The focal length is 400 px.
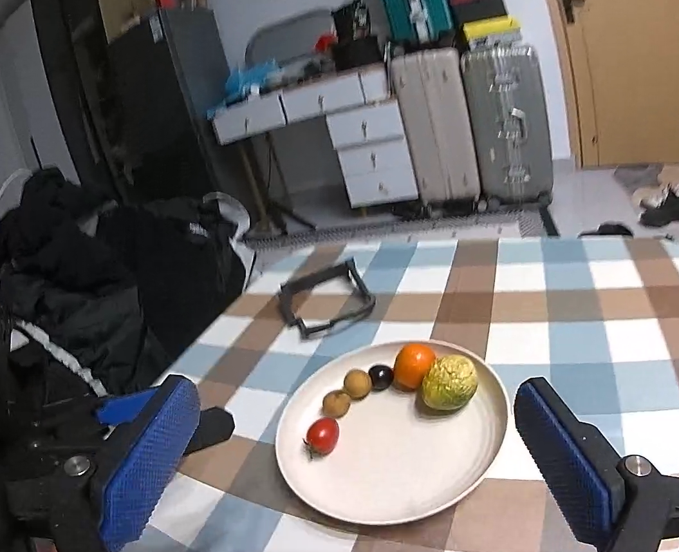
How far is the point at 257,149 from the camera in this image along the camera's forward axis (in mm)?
2345

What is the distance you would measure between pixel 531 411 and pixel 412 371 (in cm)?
25.0

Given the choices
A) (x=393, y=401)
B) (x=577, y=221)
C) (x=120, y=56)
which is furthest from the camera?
(x=120, y=56)

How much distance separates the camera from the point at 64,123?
2286 millimetres

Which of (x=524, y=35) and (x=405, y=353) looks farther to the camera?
(x=524, y=35)

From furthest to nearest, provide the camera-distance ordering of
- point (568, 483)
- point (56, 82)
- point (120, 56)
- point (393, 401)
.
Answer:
point (56, 82)
point (120, 56)
point (393, 401)
point (568, 483)

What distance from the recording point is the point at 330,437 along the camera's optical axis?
1.022ft

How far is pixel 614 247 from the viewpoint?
46.3cm

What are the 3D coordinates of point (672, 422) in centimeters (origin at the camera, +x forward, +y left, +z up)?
(22.3, -27.4, -12.3)

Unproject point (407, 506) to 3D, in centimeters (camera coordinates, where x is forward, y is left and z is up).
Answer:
(25.4, -4.9, -17.1)

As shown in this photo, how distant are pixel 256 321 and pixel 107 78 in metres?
2.484

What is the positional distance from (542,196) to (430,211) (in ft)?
1.820

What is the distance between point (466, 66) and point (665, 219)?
1.066 m

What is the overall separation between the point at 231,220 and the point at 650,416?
112.7 cm

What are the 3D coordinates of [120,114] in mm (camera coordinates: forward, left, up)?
(2190, 1481, 1068)

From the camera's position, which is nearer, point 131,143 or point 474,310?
point 474,310

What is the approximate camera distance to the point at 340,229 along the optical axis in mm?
2030

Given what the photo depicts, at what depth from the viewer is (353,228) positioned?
2.000m

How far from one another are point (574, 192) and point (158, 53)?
2.331 meters

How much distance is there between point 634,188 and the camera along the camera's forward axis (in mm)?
1570

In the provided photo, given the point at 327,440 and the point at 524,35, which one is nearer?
the point at 327,440

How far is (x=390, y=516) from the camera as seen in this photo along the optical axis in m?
0.247

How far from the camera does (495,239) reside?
57.5cm
